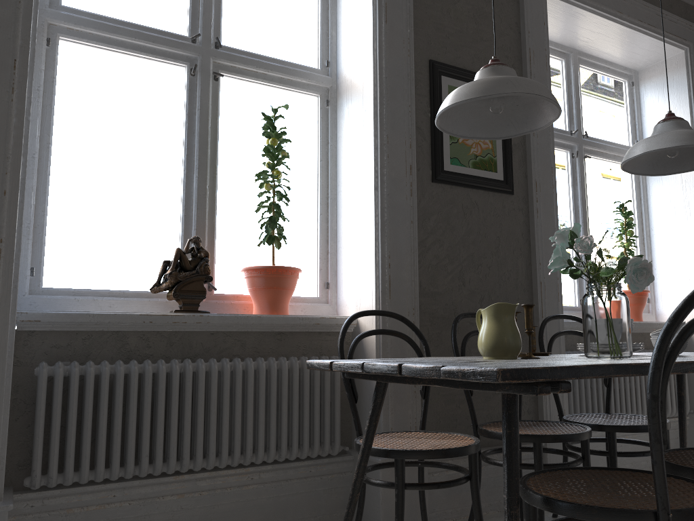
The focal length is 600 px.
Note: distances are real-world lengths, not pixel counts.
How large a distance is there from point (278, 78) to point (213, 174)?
0.62m

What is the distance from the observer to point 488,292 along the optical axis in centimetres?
296

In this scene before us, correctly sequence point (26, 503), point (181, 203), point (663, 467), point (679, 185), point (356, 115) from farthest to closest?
point (679, 185) → point (356, 115) → point (181, 203) → point (26, 503) → point (663, 467)

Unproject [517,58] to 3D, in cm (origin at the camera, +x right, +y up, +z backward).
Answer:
(79, 110, -328)

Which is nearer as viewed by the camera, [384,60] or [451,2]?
[384,60]

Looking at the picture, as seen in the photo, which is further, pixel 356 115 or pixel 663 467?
pixel 356 115

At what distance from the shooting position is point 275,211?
2.68 m

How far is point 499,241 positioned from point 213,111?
1.52 m

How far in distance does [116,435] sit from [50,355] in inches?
14.7

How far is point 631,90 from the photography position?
443 cm

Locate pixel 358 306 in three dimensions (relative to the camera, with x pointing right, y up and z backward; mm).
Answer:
(-67, -209, -2747)

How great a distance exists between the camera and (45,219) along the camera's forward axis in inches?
92.9

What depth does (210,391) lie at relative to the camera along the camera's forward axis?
7.65 ft

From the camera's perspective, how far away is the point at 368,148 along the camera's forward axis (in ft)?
9.05

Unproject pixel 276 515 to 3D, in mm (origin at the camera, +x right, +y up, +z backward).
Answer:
(-400, -1053, -2483)

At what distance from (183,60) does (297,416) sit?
5.46 feet

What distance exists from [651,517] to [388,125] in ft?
6.48

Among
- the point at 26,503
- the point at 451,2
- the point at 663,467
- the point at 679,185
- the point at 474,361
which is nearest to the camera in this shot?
the point at 663,467

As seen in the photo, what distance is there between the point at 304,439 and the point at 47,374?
39.6 inches

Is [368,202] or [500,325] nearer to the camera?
[500,325]

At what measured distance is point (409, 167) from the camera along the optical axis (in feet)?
9.09

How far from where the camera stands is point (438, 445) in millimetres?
2010

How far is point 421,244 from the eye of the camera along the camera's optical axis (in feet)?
9.14
